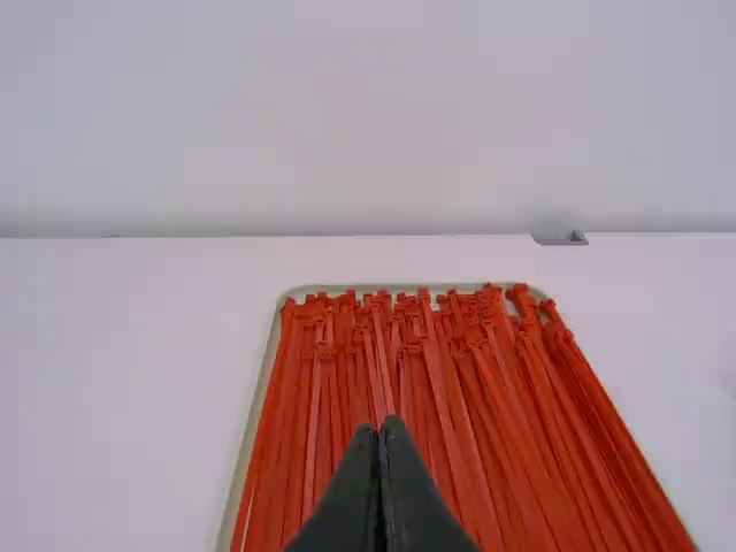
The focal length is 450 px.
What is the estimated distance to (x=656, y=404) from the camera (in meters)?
0.34

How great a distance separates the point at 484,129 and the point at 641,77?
18.2 cm

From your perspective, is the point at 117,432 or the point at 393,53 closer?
the point at 117,432

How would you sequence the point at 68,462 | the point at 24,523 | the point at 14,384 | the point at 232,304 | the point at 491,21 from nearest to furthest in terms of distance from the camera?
the point at 24,523
the point at 68,462
the point at 14,384
the point at 232,304
the point at 491,21

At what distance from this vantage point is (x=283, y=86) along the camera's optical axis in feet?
1.63

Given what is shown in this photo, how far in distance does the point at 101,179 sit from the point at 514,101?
497mm

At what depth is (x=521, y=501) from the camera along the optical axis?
0.26 m

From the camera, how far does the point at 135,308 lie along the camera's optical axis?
0.43 metres

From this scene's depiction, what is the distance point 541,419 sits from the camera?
1.029ft

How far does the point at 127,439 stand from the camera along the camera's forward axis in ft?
1.00

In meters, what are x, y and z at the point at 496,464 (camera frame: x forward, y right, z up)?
(0.285, 0.076, -0.117)

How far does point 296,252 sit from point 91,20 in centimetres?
31.0

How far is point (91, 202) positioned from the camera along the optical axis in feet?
1.80

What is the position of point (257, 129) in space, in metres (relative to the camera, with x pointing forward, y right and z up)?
(0.517, -0.140, 0.174)

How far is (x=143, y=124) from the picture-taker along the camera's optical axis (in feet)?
1.66

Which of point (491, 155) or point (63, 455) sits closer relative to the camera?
point (63, 455)

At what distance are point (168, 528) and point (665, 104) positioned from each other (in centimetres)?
63.5

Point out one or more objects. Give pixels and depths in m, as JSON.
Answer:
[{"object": "tray", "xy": [254, 401], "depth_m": 0.333}]
